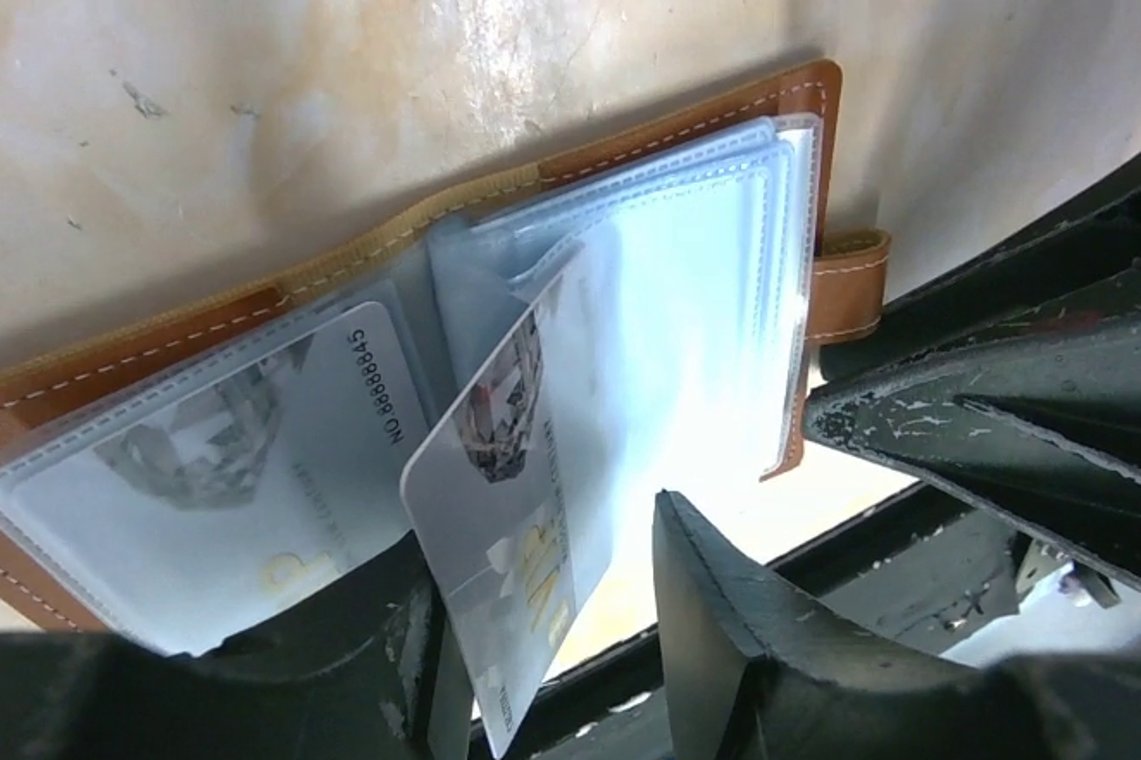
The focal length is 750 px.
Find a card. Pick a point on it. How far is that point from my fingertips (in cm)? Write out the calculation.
Where the fingertips would meet: at (565, 511), depth ≈ 14.9 cm
Card: at (200, 507), depth ≈ 11.6 cm
Ahead = object depth - fingertip depth = 11.6 - 14.9 = -3.3 cm
Right of the fingertips ≈ -5.7 cm
Down from the fingertips ≈ -0.5 cm
Total distance = √(ahead² + right² + down²) = √((-3.3)² + (-5.7)² + (-0.5)²) = 6.6 cm
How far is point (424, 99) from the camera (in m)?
0.105
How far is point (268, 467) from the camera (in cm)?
11.8
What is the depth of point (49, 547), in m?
0.108
